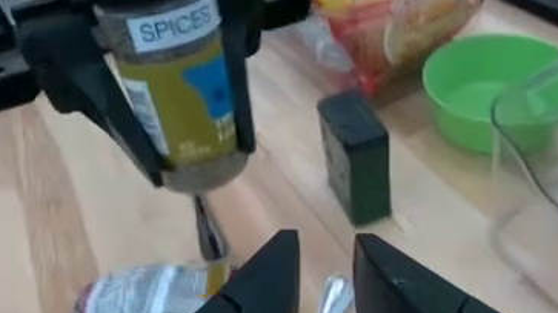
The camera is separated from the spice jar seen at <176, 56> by 0.188 m.
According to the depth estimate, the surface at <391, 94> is 0.455 m from the camera.
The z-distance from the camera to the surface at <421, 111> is 0.448 m.
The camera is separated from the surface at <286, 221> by 0.381 m.
